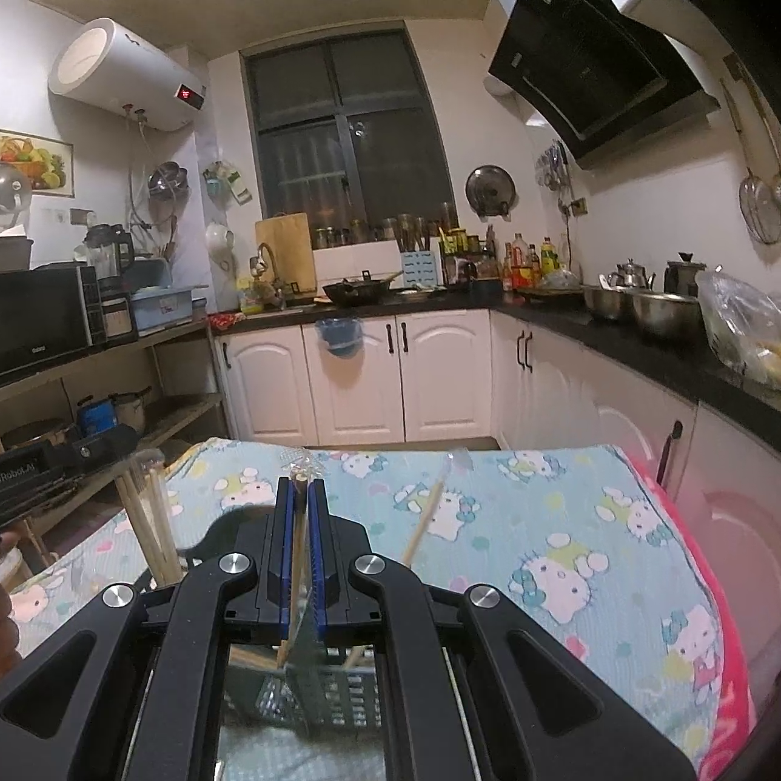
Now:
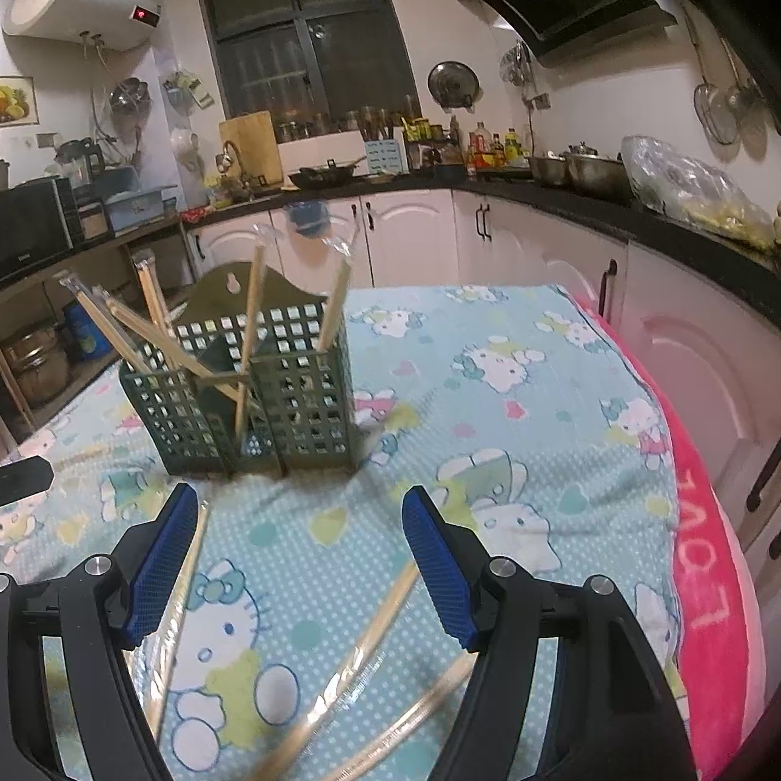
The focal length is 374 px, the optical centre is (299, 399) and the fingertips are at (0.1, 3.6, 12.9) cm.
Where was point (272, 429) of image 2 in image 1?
[301, 694]
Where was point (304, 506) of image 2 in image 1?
[333, 776]
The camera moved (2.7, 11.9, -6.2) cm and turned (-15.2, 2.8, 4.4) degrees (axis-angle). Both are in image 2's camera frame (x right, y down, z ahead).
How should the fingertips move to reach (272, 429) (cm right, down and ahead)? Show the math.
In image 1: (301, 694)
Lens distortion: too large to triangulate
Depth by eye: about 28.1 cm
Right of the camera = (x - centre x) * depth / focal length = (272 - 299) * 28.1 / 374 = -2.0 cm
Down from the camera = (y - centre y) * depth / focal length = (429 - 399) * 28.1 / 374 = 2.3 cm
From the fingertips = (right, down, depth) - fingertips = (-2.0, 2.3, 28.1) - (0.1, 3.6, 12.9) = (-2.1, -1.3, 15.2) cm
Would the fingertips close on that exact spot? no
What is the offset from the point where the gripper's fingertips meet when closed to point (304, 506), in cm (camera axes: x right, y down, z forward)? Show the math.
In image 1: (333, 776)
Lens distortion: too large to triangulate
Depth by eye: about 26.9 cm
Right of the camera: about 0.3 cm
Down from the camera: about 7.9 cm
From the fingertips = (right, down, depth) - fingertips = (0.3, 7.9, 26.9) - (0.1, 3.6, 12.9) = (0.2, 4.3, 14.0) cm
Would the fingertips close on that exact spot? no
